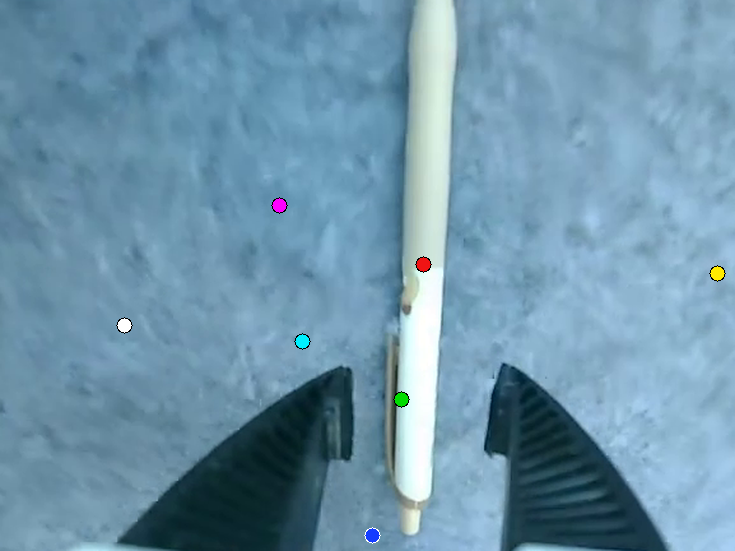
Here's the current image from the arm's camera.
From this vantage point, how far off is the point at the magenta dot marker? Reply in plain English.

I'd estimate 15.2 centimeters.

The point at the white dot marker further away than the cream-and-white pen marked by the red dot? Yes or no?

yes

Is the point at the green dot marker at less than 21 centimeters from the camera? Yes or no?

yes

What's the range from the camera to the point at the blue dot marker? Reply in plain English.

Roughly 19.5 centimeters.

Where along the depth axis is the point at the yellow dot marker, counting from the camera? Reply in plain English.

Close to 15.0 centimeters.

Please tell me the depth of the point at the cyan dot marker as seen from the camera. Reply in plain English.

It's about 16.8 centimeters away.

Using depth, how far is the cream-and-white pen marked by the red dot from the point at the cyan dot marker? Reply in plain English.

approx 4.4 centimeters

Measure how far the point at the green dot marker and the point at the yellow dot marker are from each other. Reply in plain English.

Roughly 9.2 centimeters in a straight line.

